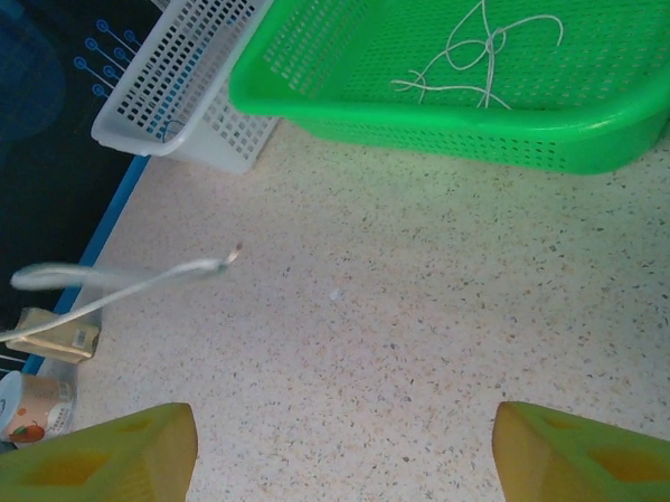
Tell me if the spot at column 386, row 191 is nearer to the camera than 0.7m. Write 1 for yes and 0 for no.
1
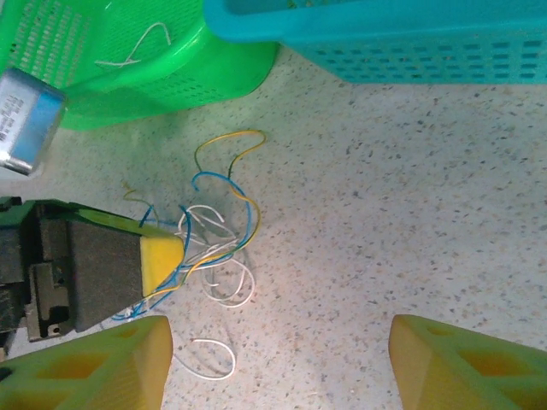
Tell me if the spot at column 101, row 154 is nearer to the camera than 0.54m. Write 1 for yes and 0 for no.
1
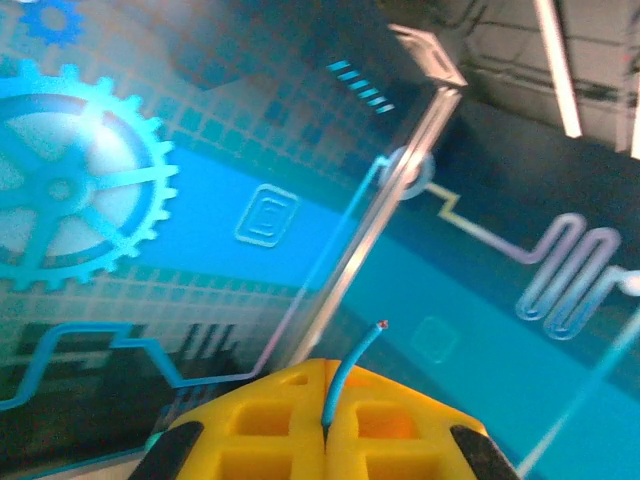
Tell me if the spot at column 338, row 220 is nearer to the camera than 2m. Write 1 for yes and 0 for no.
1
